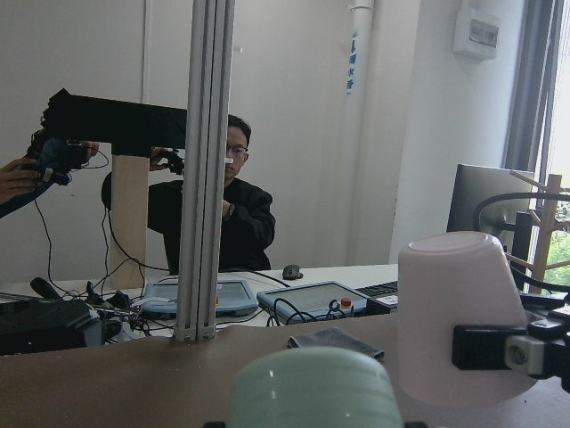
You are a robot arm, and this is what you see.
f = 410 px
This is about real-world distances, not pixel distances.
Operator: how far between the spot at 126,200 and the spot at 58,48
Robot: 1.55 m
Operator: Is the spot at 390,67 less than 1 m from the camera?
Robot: no
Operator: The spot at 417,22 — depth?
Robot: 2.34 m
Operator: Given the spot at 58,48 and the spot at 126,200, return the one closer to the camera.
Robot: the spot at 126,200
